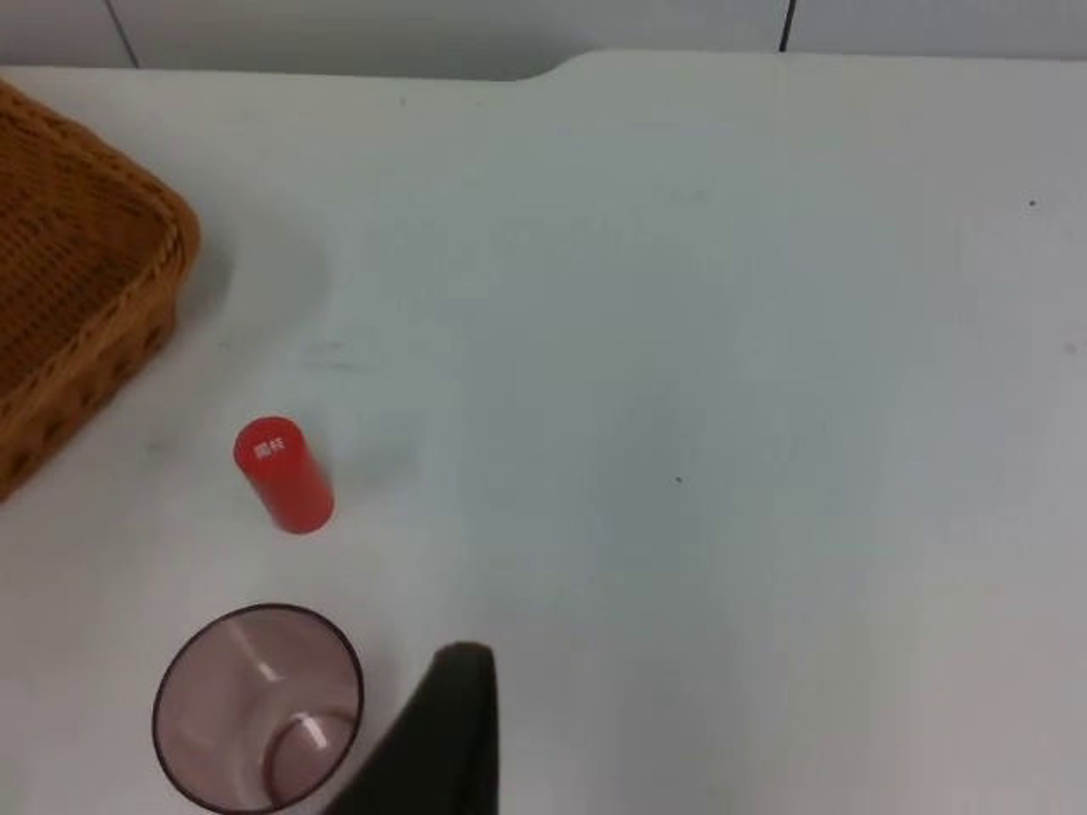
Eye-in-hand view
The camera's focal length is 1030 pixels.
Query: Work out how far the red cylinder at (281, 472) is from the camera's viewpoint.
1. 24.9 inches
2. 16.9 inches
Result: 2.
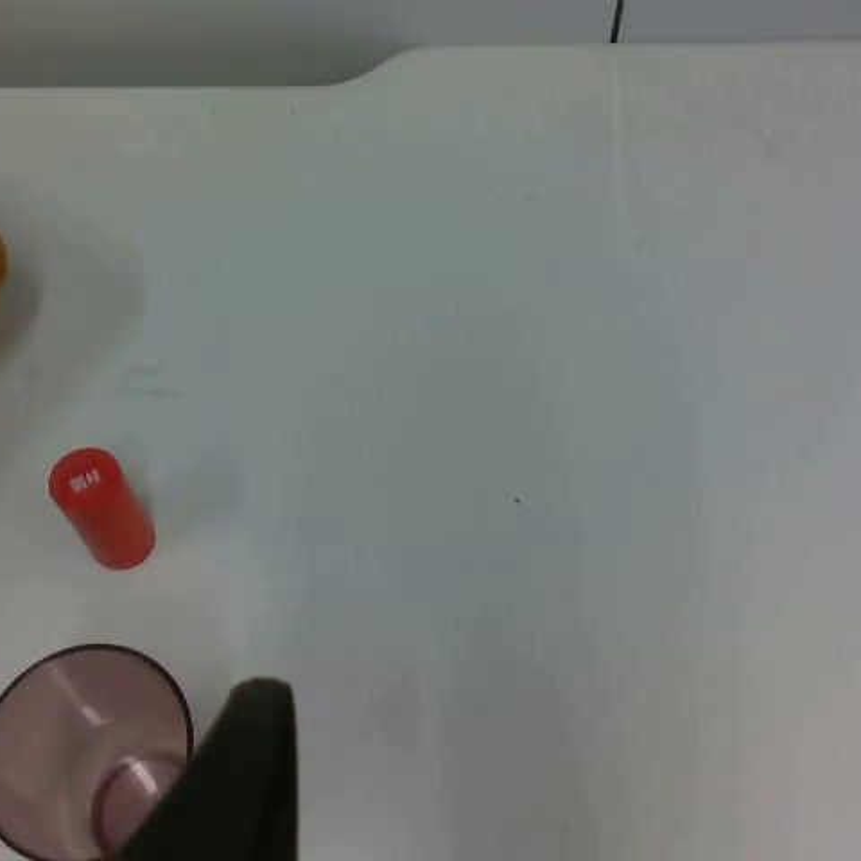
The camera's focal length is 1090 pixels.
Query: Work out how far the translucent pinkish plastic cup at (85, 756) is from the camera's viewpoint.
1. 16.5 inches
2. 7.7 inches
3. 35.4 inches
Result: 1.
